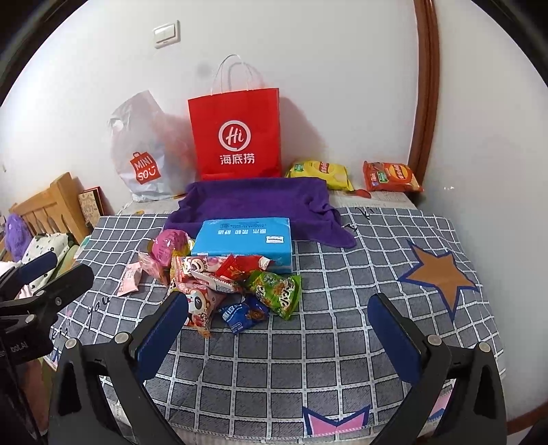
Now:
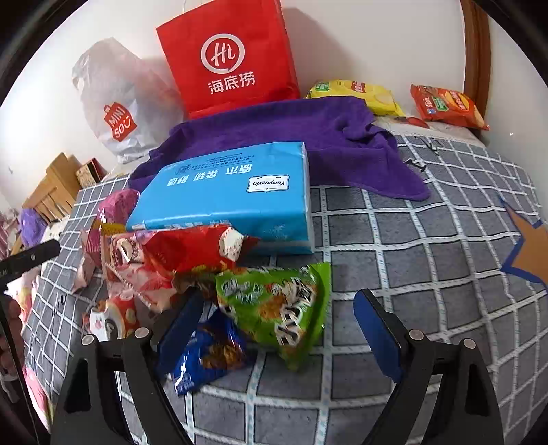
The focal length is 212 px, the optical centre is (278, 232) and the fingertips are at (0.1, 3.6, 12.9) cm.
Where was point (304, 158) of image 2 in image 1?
[289, 227]
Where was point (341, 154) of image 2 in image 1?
[306, 223]
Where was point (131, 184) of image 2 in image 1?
[170, 225]
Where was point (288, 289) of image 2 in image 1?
[285, 282]
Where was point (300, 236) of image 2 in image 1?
[287, 263]
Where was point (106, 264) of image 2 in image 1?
[181, 272]
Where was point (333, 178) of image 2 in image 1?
[301, 236]
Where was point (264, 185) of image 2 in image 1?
[273, 240]
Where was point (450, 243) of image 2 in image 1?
[364, 268]
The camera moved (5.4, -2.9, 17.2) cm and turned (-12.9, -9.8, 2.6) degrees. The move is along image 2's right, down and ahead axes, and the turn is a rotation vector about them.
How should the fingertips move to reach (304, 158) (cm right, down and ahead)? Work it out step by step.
Same point in image 1: (289, 227)
Lens distortion: small
With the camera's turn undone = (289, 227) rotated by (12.9, 9.8, -2.6) degrees = (326, 176)
Shift in x = 326 - 304 = 22 px
Pixels from centre = 326 - 278 = 48 px
Depth = (focal length * move right - pixels from centre * move ahead) / shift = (212 * 5.4 - 48 * 17.2) / 22 = (1144.8 - 825.6) / 22 = 319.2 / 22 = 14.5 cm
Right of the camera: about 1.8 cm
Down from the camera: about -5.3 cm
Offset = (right, down, depth) - fingertips = (1.8, -5.3, 14.5) - (0.1, 3.6, 12.9) = (1.7, -8.9, 1.6) cm
Would the fingertips close on that exact spot? no
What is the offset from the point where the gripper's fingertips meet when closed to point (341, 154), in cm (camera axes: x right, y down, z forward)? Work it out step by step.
Same point in image 1: (306, 223)
Lens distortion: too large to triangulate
Estimated depth: about 18.2 cm
Right of the camera: about 5.9 cm
Down from the camera: about -7.2 cm
Offset = (right, down, depth) - fingertips = (5.9, -7.2, 18.2) - (0.1, 3.6, 12.9) = (5.8, -10.8, 5.3) cm
Would the fingertips close on that exact spot? no
